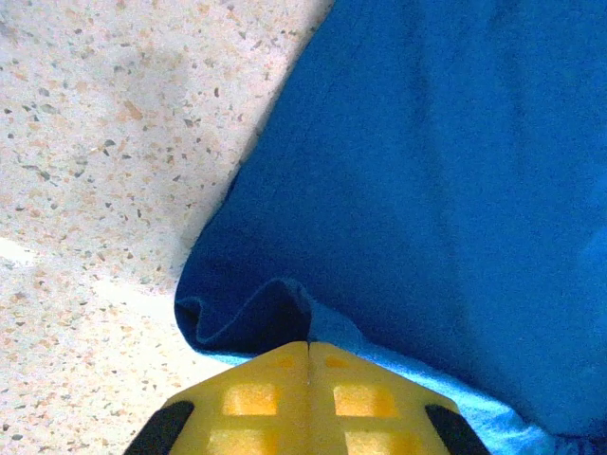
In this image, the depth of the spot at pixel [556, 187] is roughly 229 mm.
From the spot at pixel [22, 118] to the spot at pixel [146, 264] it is 67 mm.
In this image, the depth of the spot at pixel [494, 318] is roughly 256 mm.
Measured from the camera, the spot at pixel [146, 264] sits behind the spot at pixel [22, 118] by 32 mm.
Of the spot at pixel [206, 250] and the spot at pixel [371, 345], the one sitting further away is the spot at pixel [371, 345].
